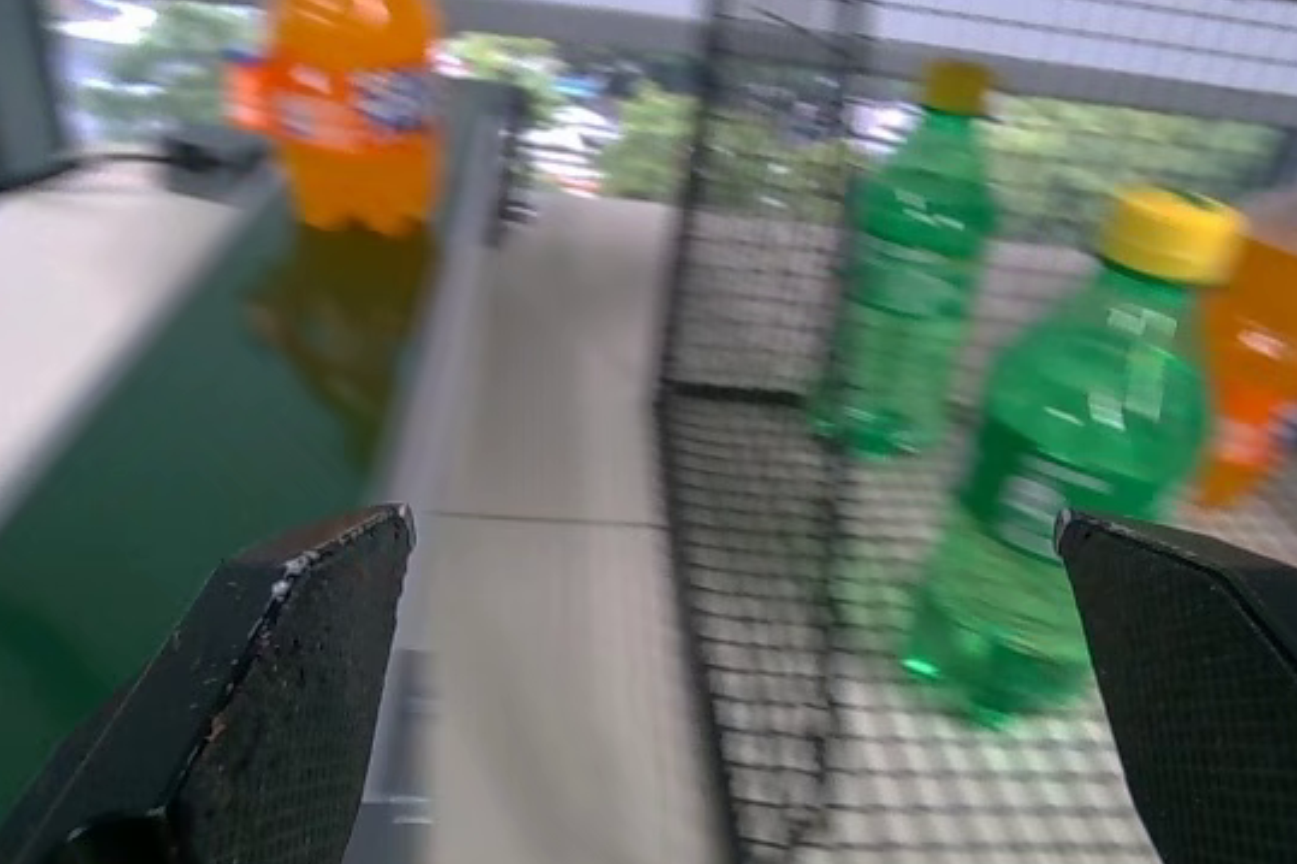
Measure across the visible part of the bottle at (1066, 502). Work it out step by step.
Actual size ≈ 15.8 cm
Edges: (992, 726), (1170, 194)
Size in the image = √((1170 - 992)² + (726 - 194)²) = 561 px
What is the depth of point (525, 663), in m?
0.28
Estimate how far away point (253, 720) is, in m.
0.06
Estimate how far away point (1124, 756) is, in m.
0.09
